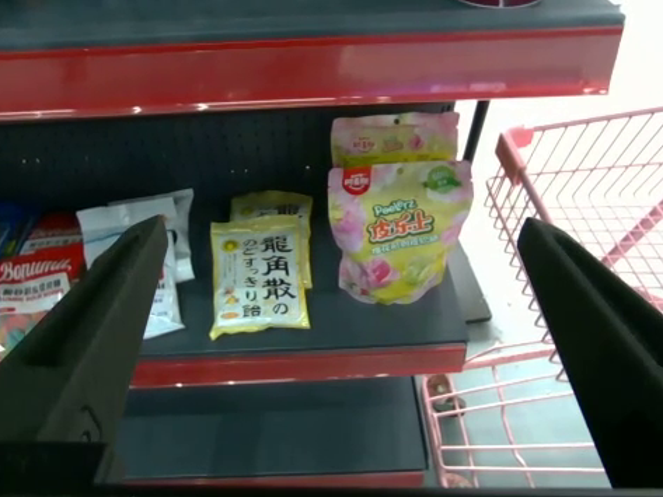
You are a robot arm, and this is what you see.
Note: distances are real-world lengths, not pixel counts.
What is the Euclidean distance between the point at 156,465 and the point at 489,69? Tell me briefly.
Somewhere around 92.5 centimetres.

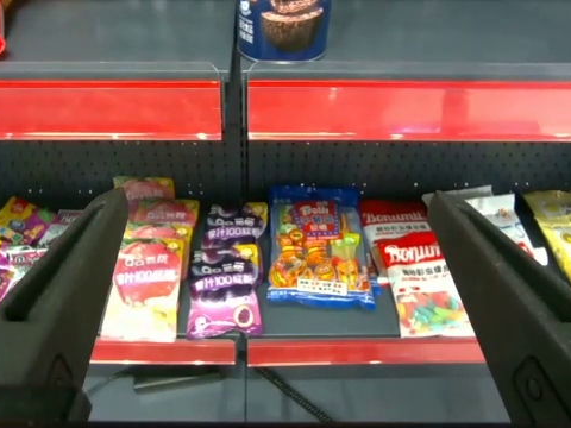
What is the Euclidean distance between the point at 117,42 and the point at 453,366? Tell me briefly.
Somewhere around 102.7 centimetres.

